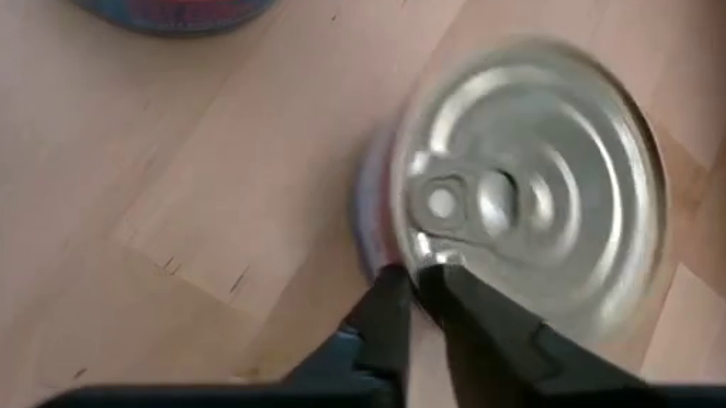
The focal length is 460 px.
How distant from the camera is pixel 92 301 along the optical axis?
10.4 centimetres

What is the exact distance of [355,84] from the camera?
12.7cm

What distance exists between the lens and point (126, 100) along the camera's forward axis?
108mm

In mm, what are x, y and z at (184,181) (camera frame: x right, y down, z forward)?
(-43, -5, 111)

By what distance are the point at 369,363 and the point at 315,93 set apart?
0.08 metres

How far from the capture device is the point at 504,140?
11.3 centimetres

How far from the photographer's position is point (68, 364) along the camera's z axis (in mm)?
102

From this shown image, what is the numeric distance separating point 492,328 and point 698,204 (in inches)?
5.71

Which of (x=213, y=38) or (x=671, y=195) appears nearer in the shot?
(x=213, y=38)

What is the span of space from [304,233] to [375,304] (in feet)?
0.14

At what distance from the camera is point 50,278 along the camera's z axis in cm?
10.2

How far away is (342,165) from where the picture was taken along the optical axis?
125 mm

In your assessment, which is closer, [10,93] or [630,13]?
[10,93]

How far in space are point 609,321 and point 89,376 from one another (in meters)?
0.13

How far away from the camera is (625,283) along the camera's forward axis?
120 millimetres

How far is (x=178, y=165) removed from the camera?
0.365 feet

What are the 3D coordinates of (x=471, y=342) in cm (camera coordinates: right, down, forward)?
(1.8, 2.4, 7.7)

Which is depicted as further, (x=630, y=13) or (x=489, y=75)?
(x=630, y=13)

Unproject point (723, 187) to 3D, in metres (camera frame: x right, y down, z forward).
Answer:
(0.140, -0.007, 0.174)
